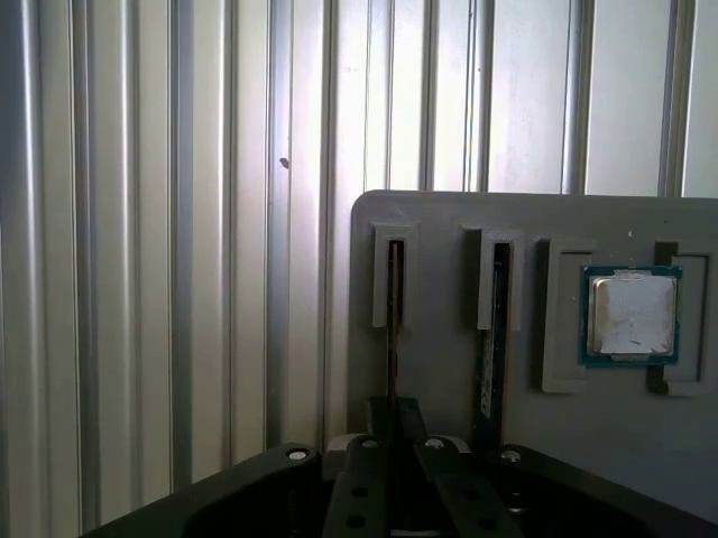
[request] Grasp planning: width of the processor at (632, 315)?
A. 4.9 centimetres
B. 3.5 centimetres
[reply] B
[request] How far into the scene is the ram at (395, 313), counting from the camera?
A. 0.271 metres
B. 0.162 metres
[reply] B
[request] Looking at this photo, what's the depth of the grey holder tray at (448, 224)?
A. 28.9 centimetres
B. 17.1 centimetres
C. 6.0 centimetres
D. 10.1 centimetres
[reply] B
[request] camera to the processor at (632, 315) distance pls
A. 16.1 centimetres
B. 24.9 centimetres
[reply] A
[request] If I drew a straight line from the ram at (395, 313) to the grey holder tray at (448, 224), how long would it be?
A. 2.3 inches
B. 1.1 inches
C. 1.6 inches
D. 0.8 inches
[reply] C
